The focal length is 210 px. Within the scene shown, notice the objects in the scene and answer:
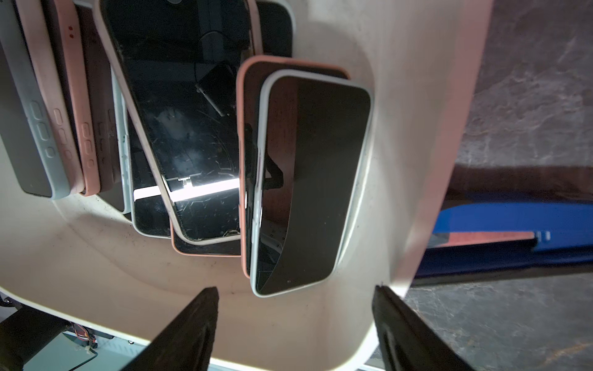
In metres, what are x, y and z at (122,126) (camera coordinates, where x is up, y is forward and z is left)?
(0.039, 0.158, 0.130)

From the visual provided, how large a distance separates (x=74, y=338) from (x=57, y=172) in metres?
0.34

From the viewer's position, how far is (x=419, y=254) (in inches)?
3.71

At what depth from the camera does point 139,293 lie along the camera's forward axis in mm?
202

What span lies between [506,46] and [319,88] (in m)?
0.11

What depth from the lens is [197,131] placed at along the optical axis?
14.2 centimetres

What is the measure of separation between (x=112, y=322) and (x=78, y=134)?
15.0 centimetres

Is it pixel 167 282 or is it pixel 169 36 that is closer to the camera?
pixel 169 36

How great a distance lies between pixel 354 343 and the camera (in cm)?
13.2

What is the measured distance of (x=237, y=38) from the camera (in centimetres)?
12.5

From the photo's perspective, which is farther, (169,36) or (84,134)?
(84,134)

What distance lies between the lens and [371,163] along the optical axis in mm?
153

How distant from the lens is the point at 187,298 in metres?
0.20

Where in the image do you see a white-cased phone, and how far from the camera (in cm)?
(314,180), 15.0 cm

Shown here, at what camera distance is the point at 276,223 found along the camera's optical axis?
15.6 centimetres

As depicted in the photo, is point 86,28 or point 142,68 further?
point 86,28

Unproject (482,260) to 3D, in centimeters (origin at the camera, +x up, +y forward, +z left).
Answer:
(-5.0, 14.1, -13.0)

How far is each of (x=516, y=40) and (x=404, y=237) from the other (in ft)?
0.43
